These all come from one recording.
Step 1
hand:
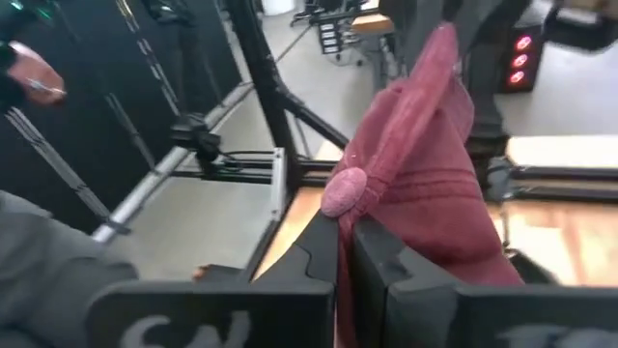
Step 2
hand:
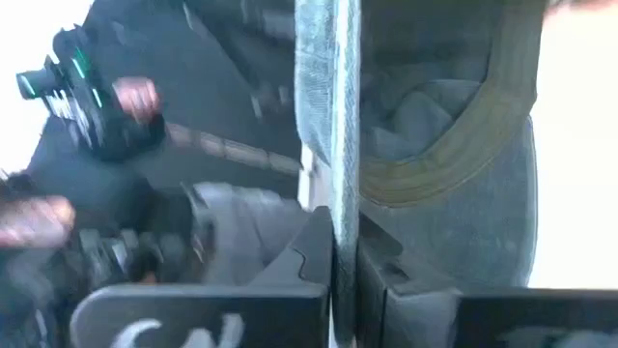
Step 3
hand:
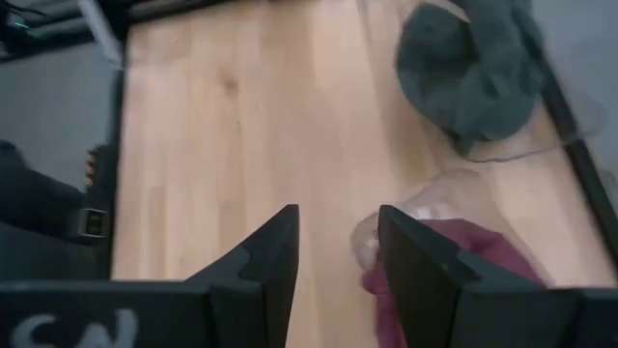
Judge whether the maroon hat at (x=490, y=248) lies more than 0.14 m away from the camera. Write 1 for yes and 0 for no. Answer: 1
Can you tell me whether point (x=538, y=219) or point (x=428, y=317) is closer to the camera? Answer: point (x=428, y=317)
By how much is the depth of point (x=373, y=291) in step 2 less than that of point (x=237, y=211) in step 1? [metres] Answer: 2.04
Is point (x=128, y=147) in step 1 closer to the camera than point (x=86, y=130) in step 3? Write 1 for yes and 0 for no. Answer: 0
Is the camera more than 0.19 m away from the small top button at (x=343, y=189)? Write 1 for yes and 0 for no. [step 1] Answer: 0
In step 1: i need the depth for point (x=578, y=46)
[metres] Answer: 0.19
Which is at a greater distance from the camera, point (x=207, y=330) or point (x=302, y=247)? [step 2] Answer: point (x=302, y=247)
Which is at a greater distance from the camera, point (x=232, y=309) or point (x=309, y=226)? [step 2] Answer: point (x=309, y=226)
